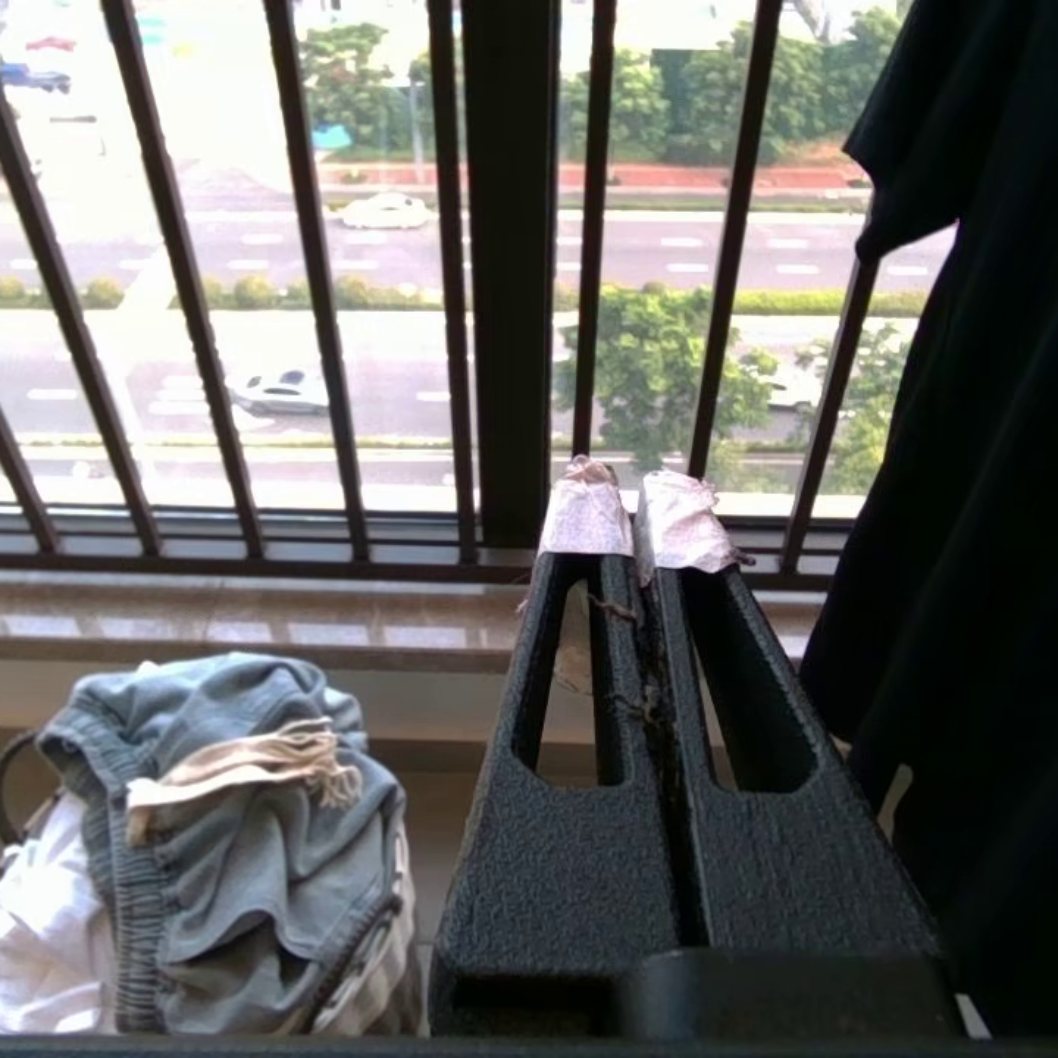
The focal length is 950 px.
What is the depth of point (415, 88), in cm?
91.8
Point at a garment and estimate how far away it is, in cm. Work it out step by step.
Location: (246, 879)
Edges: (90, 865), (403, 834)
Size in the image = √((403 - 90)² + (865 - 834)²) = 315 px
Actual size ≈ 24.9 cm
Depth = focal length × actual size / size in the image = 950 × 24.9 / 315 = 75.1 cm
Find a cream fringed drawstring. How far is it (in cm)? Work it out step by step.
Location: (285, 754)
Edges: (127, 799), (338, 760)
Size in the image = √((338 - 127)² + (799 - 760)²) = 215 px
Actual size ≈ 16.8 cm
Depth = focal length × actual size / size in the image = 950 × 16.8 / 215 = 74.2 cm
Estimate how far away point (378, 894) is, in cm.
75.8
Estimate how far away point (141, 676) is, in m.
0.826
